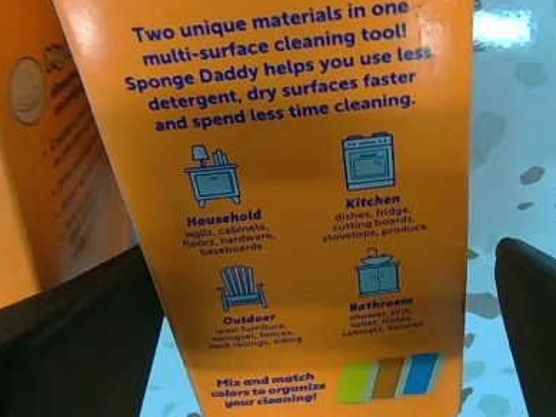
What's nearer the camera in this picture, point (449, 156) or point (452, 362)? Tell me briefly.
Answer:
Closer: point (449, 156)
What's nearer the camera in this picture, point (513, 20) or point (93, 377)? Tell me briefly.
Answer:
Closer: point (93, 377)
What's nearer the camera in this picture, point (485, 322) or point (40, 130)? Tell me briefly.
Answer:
Closer: point (40, 130)
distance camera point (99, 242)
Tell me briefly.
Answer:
The camera is 15.8 cm from point (99, 242).
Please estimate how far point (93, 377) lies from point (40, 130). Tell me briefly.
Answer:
I get 5.2 cm.
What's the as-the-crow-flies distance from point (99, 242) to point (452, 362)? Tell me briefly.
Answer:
They're about 9.8 cm apart.
